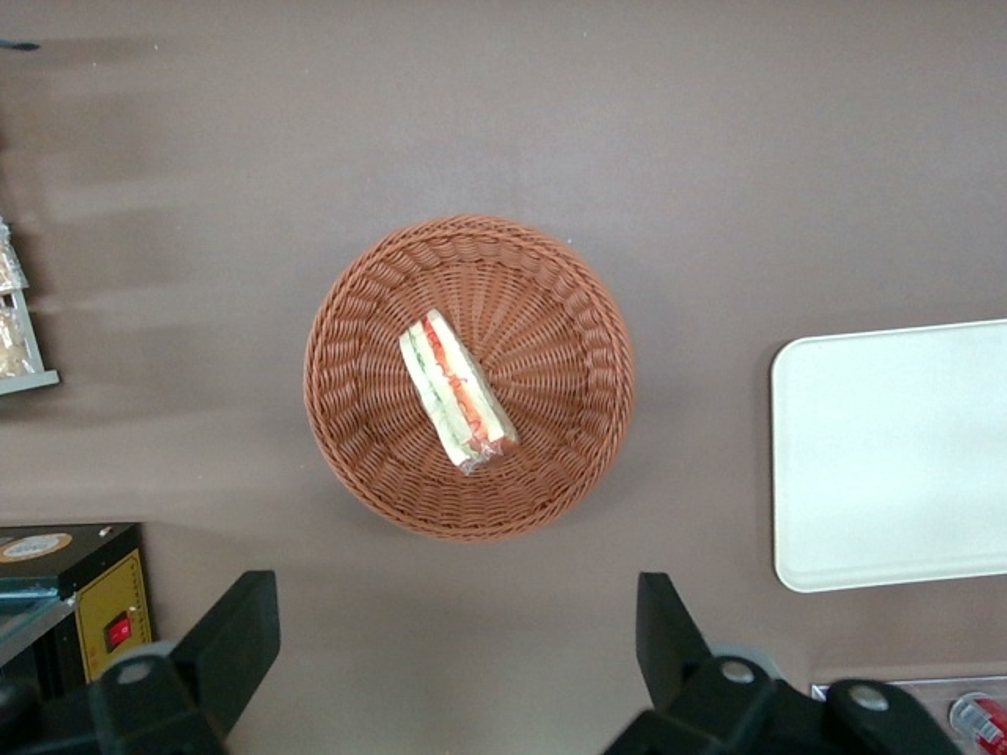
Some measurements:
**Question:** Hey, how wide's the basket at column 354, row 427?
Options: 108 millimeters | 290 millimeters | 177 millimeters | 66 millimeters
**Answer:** 290 millimeters

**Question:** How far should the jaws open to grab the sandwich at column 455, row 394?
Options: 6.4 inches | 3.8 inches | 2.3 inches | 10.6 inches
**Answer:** 2.3 inches

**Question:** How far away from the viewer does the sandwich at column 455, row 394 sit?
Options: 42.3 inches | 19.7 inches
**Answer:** 19.7 inches

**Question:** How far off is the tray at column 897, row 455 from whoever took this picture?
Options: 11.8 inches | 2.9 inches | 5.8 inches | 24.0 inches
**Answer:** 24.0 inches

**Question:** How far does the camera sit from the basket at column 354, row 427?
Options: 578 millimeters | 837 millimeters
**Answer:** 578 millimeters

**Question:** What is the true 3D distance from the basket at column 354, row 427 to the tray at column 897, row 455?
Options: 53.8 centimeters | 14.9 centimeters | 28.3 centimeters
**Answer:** 53.8 centimeters

